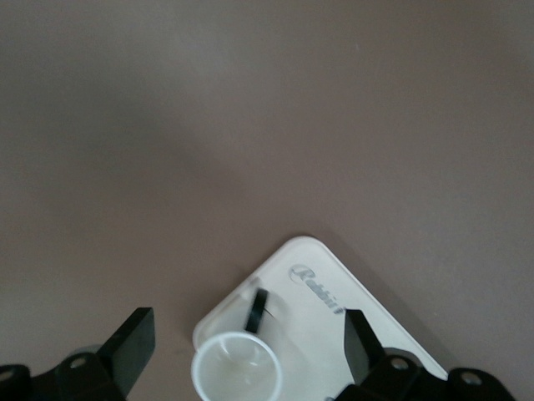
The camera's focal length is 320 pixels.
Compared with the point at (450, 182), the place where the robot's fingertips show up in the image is lower.
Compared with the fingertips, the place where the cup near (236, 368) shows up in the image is lower.
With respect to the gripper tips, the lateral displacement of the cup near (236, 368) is 3.2 centimeters to the left.
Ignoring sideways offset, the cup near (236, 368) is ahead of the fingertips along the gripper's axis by 22.6 centimeters.
